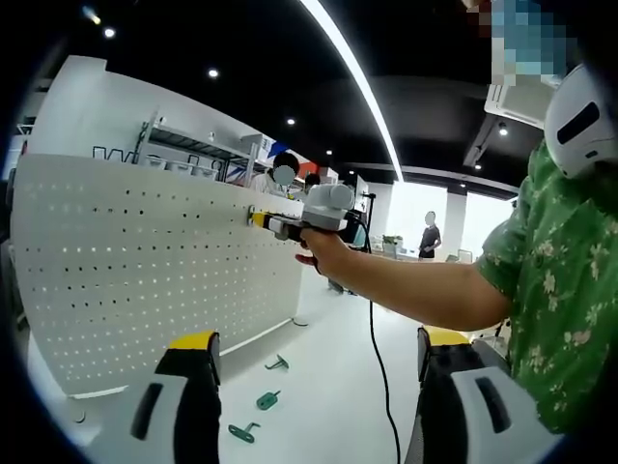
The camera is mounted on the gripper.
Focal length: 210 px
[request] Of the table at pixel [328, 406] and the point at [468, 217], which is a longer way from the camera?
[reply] the point at [468, 217]
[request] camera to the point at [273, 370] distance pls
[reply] about 1.2 ft
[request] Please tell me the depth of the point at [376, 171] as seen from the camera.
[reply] about 19.2 ft
